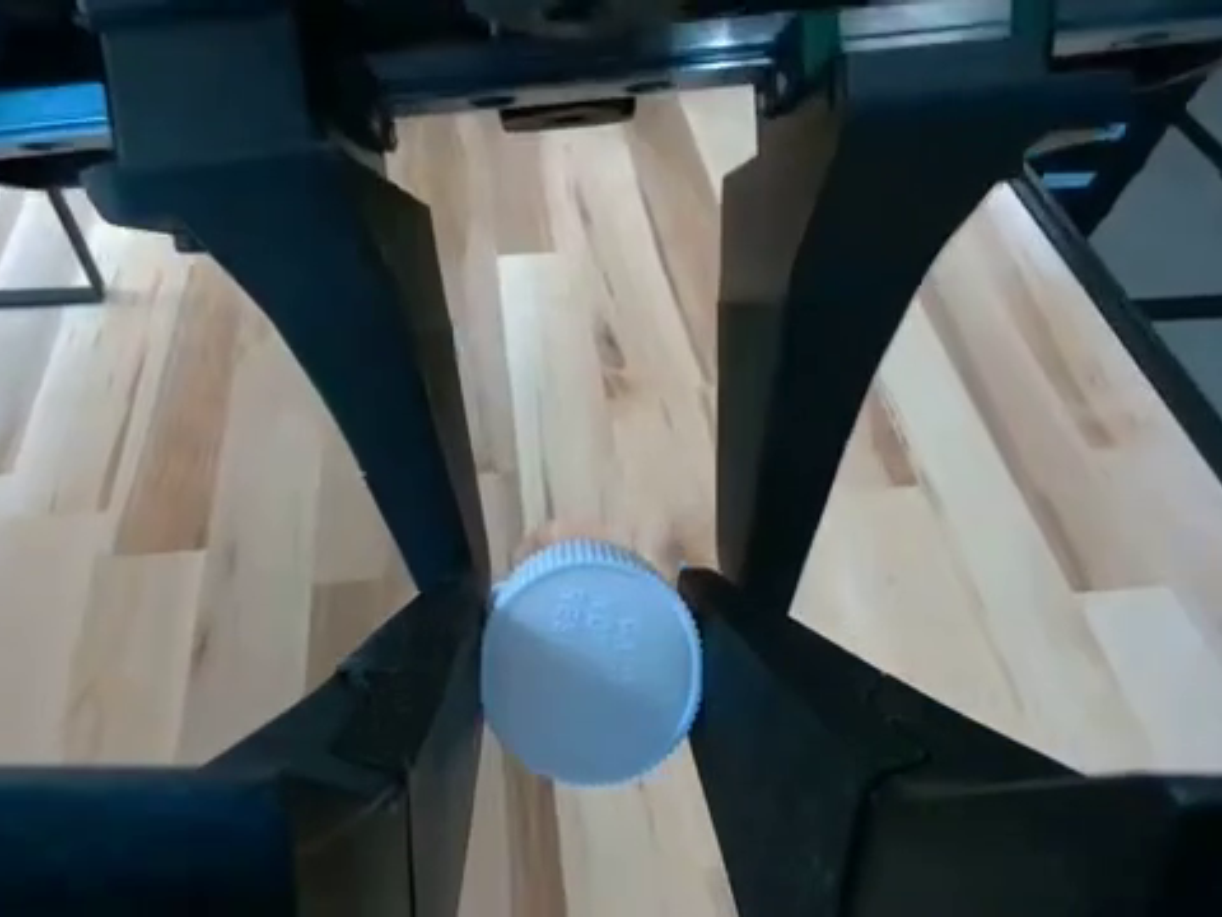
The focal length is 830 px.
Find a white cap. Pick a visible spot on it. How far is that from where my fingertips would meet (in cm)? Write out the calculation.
Where the fingertips would meet: pixel (596, 609), depth ≈ 11.0 cm
White cap: pixel (591, 650), depth ≈ 9.1 cm
Forward = object depth - fingertip depth = 9.1 - 11.0 = -1.9 cm
Right of the fingertips ≈ -0.2 cm
Down from the fingertips ≈ 0.1 cm
Total distance = √(forward² + right² + down²) = √((-1.9)² + (-0.2)² + 0.1²) = 1.9 cm
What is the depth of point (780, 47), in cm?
10.1
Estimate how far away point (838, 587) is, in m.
0.333
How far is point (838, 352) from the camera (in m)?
0.101
